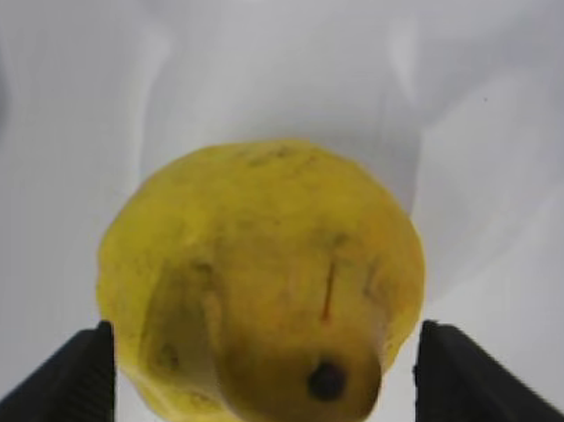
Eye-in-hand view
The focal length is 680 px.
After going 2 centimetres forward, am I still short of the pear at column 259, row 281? Nope.
